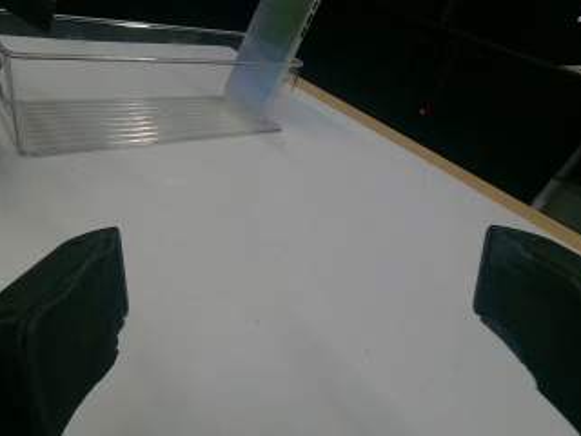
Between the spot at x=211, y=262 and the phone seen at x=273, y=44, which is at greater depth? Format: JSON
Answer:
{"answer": "phone seen at x=273, y=44"}
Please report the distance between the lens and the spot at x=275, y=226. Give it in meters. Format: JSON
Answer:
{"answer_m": 0.285}
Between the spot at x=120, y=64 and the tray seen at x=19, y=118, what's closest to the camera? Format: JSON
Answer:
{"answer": "tray seen at x=19, y=118"}
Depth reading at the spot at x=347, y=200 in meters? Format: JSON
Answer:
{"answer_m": 0.344}
